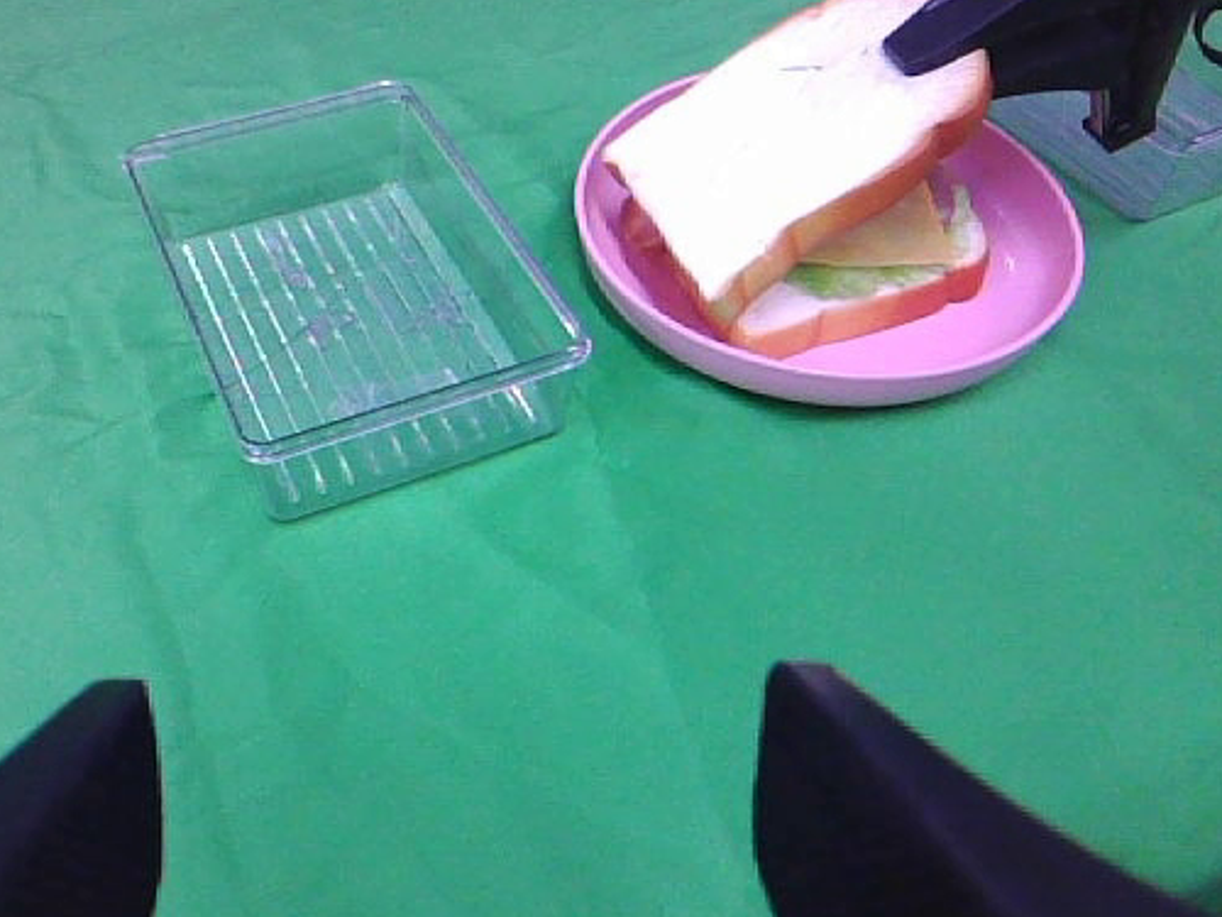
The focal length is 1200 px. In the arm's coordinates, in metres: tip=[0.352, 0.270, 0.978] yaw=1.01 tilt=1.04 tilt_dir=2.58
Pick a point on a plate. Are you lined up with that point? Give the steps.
Plate: at (925, 358)
Spot straight below the gripper: below the picture
Error right in the picture ~ 0.199 m
Error up in the picture ~ 0.282 m
Picture right, in the arm's axes = (cos(yaw), sin(yaw)) = (cos(1.01), sin(1.01)) = (0.532, 0.847)
Picture up, in the arm's axes = (-sin(yaw), cos(yaw)) = (-0.847, 0.532)
Move = error right * picture right + error up * picture up = 0.199 * (0.532, 0.847) + 0.282 * (-0.847, 0.532) = (-0.133, 0.319) m
New position = tip + move = (0.352, 0.270) + (-0.133, 0.319) = (0.219, 0.589) m
Length of the move = sqrt((-0.133)**2 + 0.319**2) = 0.346 m
Lined up (within 0.02 m)? 0.346 >= 0.02, so no
